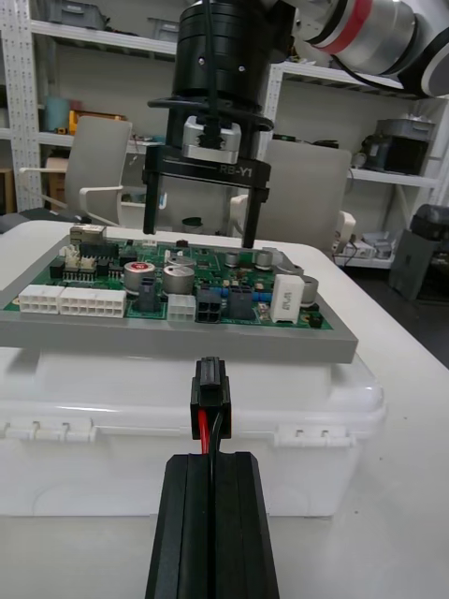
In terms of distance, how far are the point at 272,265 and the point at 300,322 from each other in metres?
0.091

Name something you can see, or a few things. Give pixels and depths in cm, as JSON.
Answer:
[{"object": "plug", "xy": [210, 386], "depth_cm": 12.4}, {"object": "board", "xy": [168, 280], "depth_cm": 21.8}]

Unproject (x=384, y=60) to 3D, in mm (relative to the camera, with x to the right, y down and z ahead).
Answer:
(177, -258, 393)

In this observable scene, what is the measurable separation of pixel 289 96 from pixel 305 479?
308.6 cm

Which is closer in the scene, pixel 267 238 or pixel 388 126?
pixel 267 238

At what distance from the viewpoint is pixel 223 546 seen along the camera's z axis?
0.078 m

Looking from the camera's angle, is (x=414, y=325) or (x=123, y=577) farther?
(x=414, y=325)

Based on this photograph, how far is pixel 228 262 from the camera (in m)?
0.286

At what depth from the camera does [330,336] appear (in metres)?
0.198

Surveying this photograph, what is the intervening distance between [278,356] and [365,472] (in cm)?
18.1

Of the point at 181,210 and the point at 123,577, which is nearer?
the point at 123,577

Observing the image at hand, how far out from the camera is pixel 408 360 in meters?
0.492

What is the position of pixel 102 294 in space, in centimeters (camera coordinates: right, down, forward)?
(-6.4, -0.2, 19.7)

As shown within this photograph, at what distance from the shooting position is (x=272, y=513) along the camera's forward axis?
10.12 inches

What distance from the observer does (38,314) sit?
187 mm

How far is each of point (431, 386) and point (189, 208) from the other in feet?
8.418

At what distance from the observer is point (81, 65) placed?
2.508 meters

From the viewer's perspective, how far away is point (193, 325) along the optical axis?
197mm
